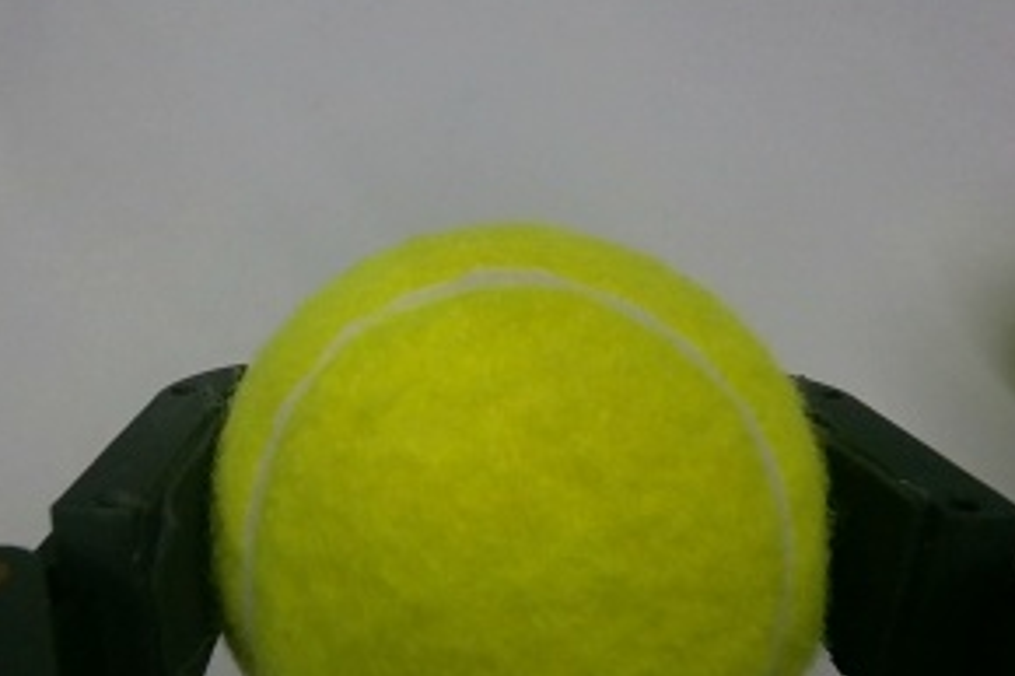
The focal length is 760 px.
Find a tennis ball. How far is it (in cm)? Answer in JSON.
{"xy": [519, 509], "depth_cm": 6.0}
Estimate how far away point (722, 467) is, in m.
0.062
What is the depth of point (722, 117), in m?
0.208
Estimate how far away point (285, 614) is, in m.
0.064
